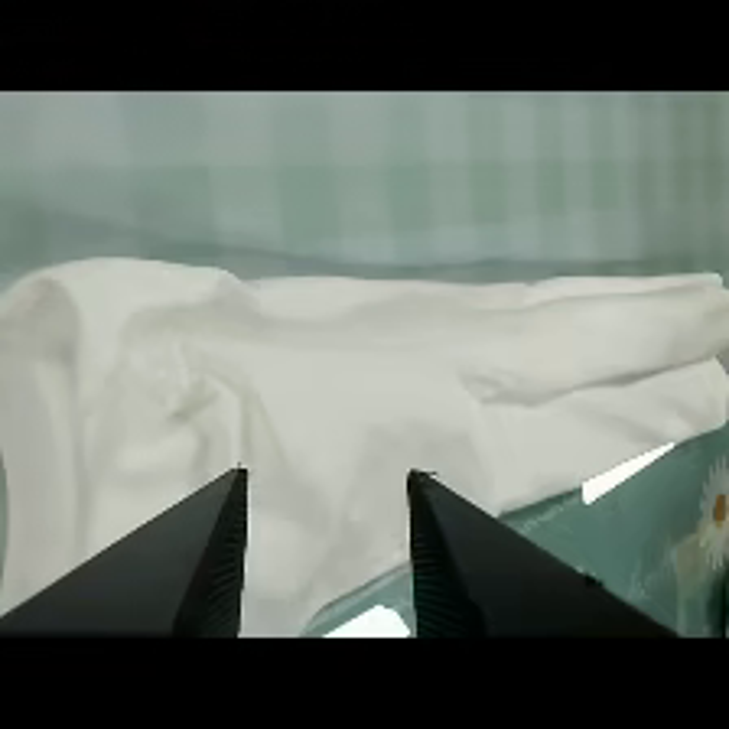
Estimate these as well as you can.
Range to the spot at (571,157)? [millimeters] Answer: Around 545 mm.
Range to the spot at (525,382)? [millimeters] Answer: Around 506 mm.
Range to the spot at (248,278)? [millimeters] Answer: Around 352 mm.
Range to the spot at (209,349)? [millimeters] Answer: Around 337 mm.
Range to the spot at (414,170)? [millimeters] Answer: Around 429 mm.
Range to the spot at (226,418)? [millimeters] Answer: Around 342 mm.
